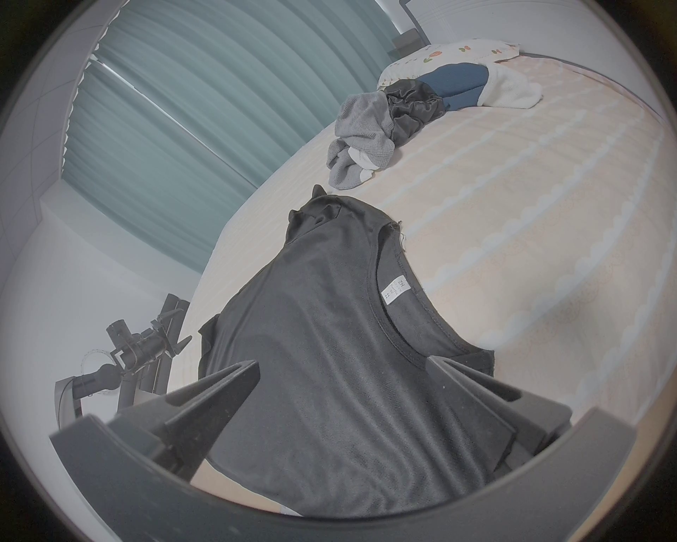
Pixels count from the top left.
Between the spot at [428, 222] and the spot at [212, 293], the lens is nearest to the spot at [428, 222].
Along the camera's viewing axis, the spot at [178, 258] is 1.98 m out.
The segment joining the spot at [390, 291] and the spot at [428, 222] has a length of 0.10 m.
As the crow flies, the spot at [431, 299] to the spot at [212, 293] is 0.76 m.
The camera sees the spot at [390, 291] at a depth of 0.19 m.
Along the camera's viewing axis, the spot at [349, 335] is 0.19 m out.
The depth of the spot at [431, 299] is 0.16 m.
